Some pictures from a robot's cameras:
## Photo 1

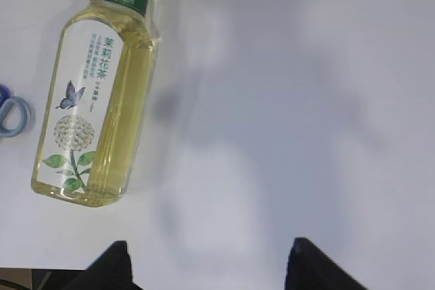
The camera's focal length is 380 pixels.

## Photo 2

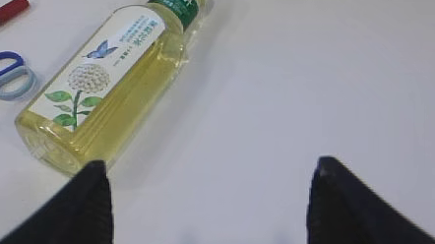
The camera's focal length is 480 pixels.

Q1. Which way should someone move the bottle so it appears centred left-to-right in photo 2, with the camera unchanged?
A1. right

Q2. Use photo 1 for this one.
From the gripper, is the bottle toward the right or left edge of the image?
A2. left

